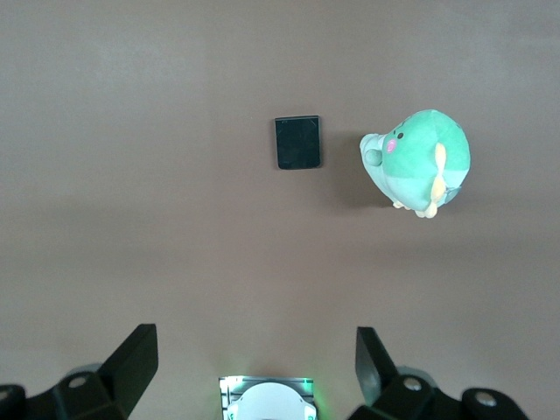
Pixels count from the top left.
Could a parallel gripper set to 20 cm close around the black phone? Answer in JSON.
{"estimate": true}
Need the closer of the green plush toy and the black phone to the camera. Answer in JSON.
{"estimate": "green plush toy"}
